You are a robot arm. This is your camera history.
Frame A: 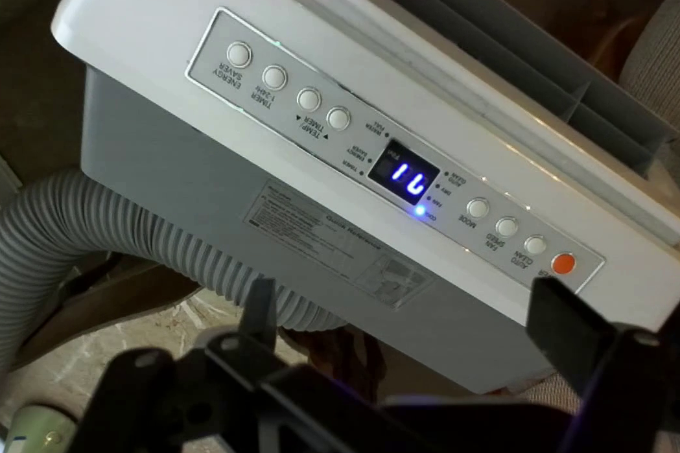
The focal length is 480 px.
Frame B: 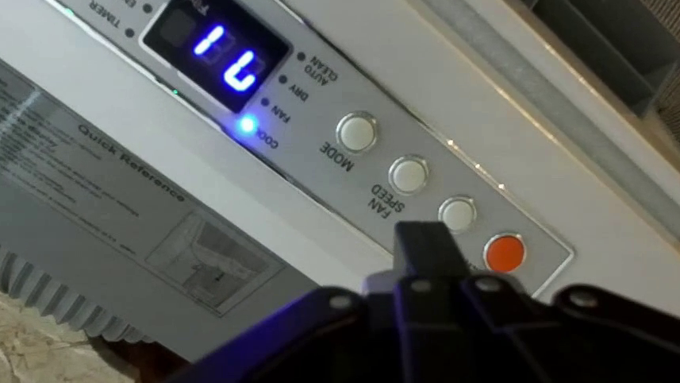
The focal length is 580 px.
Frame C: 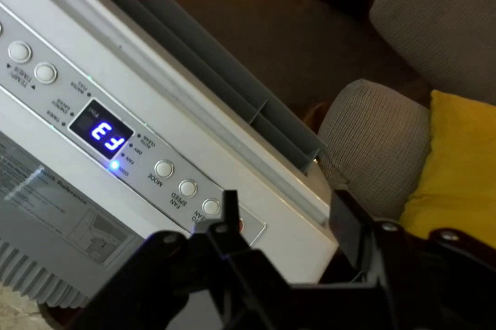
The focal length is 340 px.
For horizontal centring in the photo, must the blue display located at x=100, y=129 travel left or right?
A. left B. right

B.

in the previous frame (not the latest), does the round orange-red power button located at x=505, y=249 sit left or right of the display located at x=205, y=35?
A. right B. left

A.

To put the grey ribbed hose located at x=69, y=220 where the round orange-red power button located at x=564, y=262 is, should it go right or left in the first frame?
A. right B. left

A.

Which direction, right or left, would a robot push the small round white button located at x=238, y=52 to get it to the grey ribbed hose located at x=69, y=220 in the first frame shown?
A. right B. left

B.

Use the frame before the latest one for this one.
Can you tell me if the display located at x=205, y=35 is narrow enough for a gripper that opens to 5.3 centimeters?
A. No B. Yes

B.

